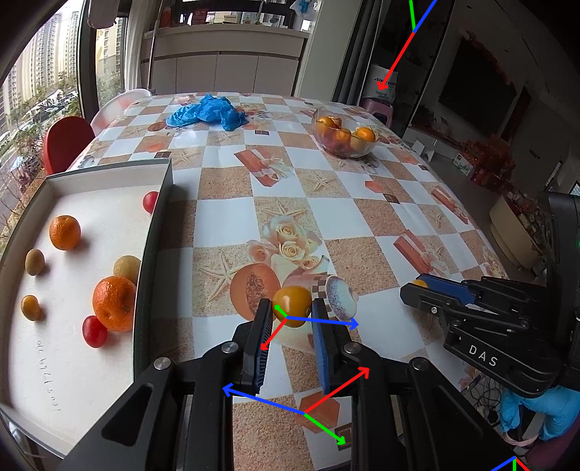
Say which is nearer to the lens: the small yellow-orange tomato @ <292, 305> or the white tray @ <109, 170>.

The small yellow-orange tomato

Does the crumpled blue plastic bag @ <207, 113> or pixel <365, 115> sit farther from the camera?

Pixel <365, 115>

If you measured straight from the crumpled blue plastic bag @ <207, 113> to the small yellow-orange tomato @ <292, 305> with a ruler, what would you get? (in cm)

39.0cm

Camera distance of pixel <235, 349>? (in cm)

7.6cm

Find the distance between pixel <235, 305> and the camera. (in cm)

16.1cm

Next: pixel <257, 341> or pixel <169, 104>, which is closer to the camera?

Pixel <257, 341>

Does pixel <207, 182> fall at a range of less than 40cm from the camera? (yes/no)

Yes

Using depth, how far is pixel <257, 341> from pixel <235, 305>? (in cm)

8.5cm

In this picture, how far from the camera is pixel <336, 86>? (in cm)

128.6cm

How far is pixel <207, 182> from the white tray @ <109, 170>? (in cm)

13.0cm

